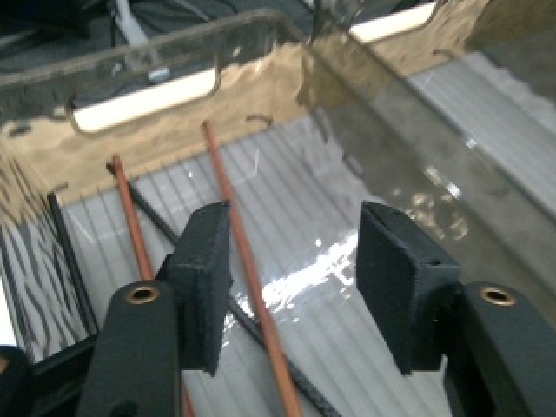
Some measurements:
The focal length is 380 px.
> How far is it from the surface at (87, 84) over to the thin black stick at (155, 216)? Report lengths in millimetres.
77 millimetres.
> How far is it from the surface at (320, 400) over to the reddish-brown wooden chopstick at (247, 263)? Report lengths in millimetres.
75 millimetres.
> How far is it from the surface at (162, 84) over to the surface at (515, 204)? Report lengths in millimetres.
189 millimetres.
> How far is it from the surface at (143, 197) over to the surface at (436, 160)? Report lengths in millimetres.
160 millimetres.
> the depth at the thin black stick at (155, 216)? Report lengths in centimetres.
21.3 centimetres.
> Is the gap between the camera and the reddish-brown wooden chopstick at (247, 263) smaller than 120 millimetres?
Nope.
